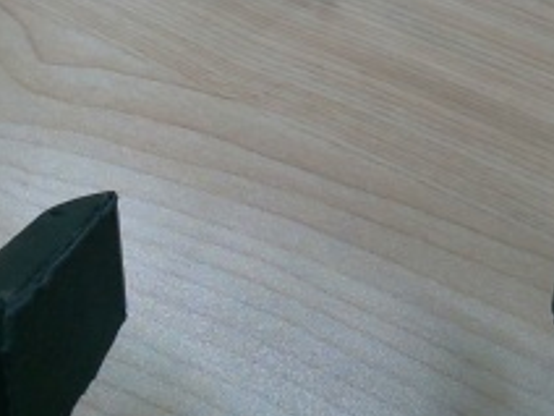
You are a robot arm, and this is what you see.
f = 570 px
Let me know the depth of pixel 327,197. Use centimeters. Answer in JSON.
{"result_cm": 14.6}

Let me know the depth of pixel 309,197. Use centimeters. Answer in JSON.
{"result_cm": 14.6}

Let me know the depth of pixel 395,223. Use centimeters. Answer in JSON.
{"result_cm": 14.2}

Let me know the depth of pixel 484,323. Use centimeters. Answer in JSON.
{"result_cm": 13.0}

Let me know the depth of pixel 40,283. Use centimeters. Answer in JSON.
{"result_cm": 6.9}

